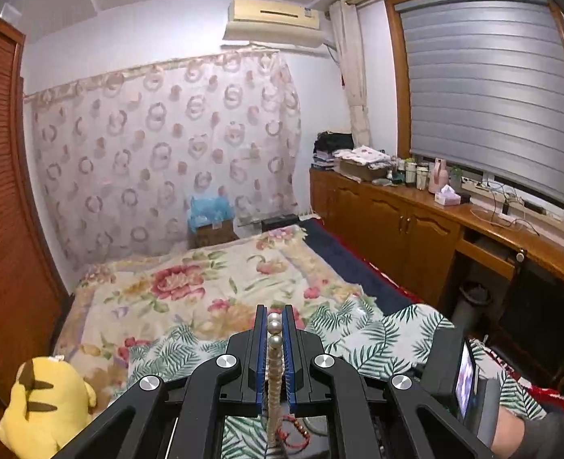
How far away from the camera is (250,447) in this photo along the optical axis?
23.7 cm

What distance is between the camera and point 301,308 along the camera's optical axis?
0.892 metres

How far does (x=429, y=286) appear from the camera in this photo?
1.333 meters

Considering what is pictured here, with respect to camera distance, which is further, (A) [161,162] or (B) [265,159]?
(B) [265,159]

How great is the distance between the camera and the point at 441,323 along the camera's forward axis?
42.1cm

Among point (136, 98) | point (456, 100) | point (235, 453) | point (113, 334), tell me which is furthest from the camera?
point (136, 98)

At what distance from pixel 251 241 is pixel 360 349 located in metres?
1.098

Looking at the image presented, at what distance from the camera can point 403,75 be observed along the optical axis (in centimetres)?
154.0

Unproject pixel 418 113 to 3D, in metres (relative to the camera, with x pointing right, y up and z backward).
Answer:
(1.071, 0.929, -1.592)

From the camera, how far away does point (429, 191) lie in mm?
1480

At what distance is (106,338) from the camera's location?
2.256 feet

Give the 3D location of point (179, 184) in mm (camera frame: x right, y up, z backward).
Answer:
(-826, 375, -1874)

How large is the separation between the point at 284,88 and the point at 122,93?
4.416 ft

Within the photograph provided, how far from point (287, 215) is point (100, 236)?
167.4 cm

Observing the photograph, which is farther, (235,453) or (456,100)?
(456,100)

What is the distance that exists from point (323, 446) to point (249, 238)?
1.272 m

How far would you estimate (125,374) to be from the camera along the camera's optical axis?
57.3 cm
